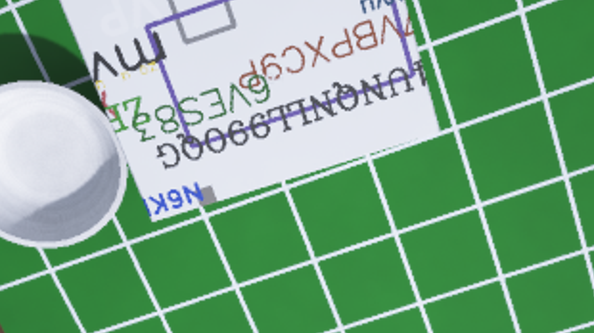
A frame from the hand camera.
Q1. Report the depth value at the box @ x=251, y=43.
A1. 255mm.

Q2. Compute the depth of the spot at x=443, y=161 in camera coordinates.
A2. 352mm.

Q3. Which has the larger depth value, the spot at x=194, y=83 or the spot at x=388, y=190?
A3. The spot at x=388, y=190.

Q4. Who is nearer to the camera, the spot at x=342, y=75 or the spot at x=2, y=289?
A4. The spot at x=342, y=75.

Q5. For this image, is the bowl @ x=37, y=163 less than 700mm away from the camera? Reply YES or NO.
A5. YES.

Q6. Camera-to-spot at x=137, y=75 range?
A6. 256mm.

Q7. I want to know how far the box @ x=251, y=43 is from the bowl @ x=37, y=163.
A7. 139mm.

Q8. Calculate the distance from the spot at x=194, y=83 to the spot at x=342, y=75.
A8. 53mm.

